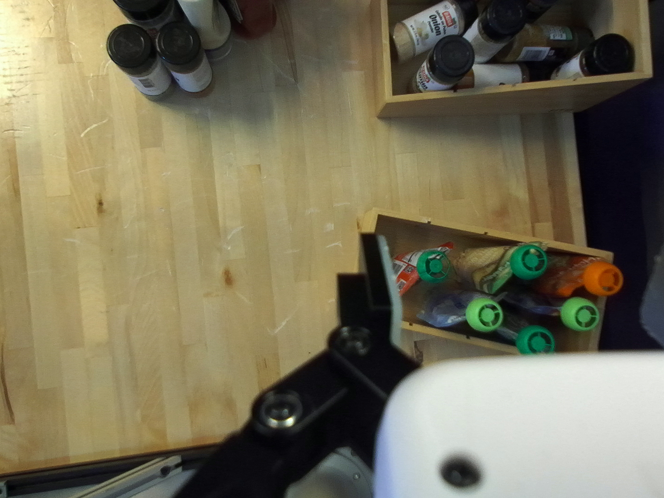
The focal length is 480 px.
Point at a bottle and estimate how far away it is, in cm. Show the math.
Pixel: (129, 47)
Edge pixels: (125, 73), (156, 52)
Size in pixels = sqrt((156 - 125)^2 + (73 - 52)^2) = 37 px
Real size: about 3.7 cm
Depth = focal length * real size / size in pixels = 480 * 3.7 / 37 = 48.0 cm
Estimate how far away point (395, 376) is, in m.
0.10
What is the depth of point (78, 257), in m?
0.57
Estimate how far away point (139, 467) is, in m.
0.54
